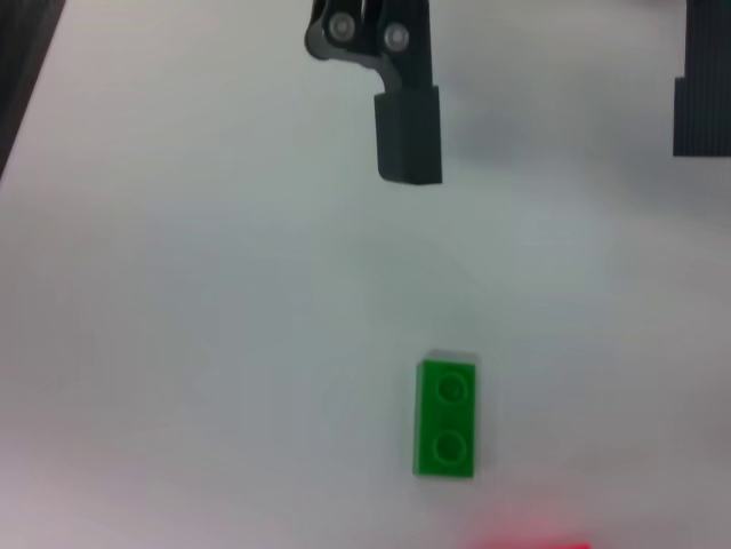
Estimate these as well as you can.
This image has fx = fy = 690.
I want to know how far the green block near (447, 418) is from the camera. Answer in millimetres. 192
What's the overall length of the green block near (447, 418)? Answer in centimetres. 3.6
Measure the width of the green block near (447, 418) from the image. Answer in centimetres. 1.7
